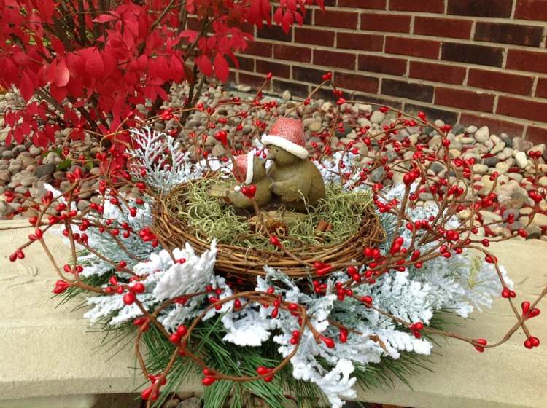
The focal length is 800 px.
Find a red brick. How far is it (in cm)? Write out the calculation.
Pixel: (500, 81)
Edges: (467, 77), (532, 86)
Span in the image = sqrt((532 - 467)^2 + (86 - 77)^2) = 66 px
Actual span: about 16.0 cm
Depth = focal length * actual span / span in the image = 800 * 16.0 / 66 = 193.9 cm
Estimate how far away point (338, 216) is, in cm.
117.5
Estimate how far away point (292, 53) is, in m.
2.38
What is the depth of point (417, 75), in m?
2.11
